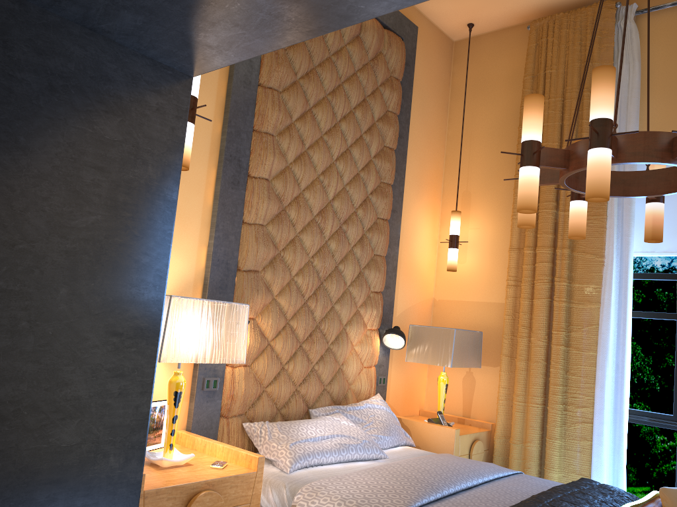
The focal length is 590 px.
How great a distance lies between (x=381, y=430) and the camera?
410 cm

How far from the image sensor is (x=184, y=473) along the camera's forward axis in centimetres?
268

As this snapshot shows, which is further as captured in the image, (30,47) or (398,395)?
(398,395)

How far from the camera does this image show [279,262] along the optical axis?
378 centimetres

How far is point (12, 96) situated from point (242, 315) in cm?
162

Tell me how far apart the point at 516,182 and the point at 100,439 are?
13.2ft

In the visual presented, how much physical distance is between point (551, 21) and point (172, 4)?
14.0 feet

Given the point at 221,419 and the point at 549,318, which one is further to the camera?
the point at 549,318

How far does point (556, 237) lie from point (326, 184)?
1896mm

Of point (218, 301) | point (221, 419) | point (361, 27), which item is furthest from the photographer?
point (361, 27)

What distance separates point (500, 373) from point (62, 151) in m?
3.91

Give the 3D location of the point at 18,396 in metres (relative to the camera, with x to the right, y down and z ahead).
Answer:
(-0.81, 0.33, 1.48)

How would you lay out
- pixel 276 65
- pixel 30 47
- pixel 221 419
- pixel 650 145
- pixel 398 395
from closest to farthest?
pixel 30 47 → pixel 650 145 → pixel 221 419 → pixel 276 65 → pixel 398 395

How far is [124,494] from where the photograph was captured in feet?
5.59

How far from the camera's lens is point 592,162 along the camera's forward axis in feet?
7.47

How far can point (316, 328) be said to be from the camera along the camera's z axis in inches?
161

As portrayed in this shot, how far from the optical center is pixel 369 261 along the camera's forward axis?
4.56 meters

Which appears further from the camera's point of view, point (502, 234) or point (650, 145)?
point (502, 234)

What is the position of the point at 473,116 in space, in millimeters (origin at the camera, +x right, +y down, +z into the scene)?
(1248, -1380, 5412)

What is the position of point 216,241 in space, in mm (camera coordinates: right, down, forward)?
(-714, -144, 3433)

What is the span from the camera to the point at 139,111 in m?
1.73

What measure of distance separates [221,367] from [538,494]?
1.87m

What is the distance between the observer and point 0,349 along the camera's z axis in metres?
1.44
